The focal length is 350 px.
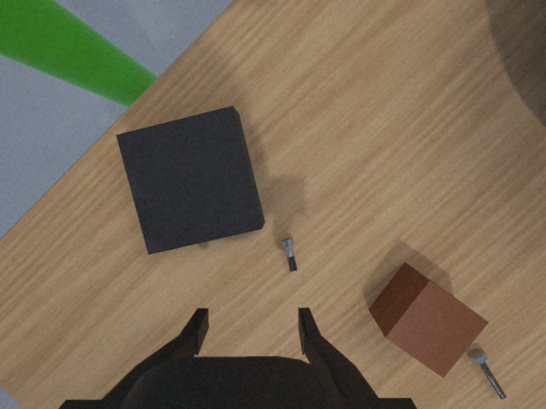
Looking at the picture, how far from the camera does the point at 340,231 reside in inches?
8.54

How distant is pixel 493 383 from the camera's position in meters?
0.216

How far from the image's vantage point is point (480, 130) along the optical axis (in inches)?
8.20

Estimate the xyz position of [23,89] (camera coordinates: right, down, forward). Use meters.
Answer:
(-0.786, -0.362, 1.100)

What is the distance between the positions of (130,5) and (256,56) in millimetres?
1086

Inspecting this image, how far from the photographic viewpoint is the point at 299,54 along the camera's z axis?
20.8cm

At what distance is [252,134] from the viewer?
0.700 ft

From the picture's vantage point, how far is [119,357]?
230mm

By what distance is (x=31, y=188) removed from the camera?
112.8 centimetres

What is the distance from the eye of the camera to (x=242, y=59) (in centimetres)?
21.0

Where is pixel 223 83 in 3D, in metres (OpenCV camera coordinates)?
(-0.030, -0.074, 0.211)

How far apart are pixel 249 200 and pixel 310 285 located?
0.237 ft

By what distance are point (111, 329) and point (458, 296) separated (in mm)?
223

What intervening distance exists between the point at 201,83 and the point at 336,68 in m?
0.082

